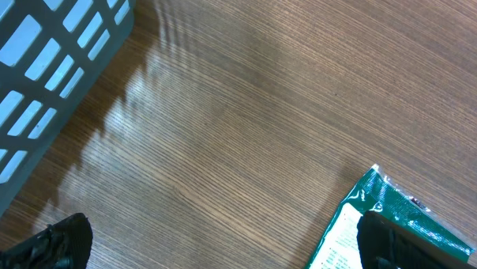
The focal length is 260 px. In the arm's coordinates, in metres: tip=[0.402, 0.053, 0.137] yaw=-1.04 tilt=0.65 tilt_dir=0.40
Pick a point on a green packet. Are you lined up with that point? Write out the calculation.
Green packet: pixel (376, 195)
Spot straight below the gripper: (208, 201)
Gap right in the image ≈ 0.164 m
Gap up in the image ≈ 0.006 m
Image right, in the arm's axes = (cos(yaw), sin(yaw)) = (cos(-1.04), sin(-1.04)) = (0.506, -0.862)
Image up, in the arm's axes = (-sin(yaw), cos(yaw)) = (0.862, 0.506)
Move = gap right × image right + gap up × image up = 0.164 × (0.506, -0.862) + 0.006 × (0.862, 0.506) = (0.088, -0.138) m
New position = tip + move = (0.402, 0.053) + (0.088, -0.138) = (0.490, -0.085) m
Length of the move = √(0.088² + (-0.138)²) = 0.164 m
Lined up (within 0.02 m)? 0.164 ≥ 0.02, so no
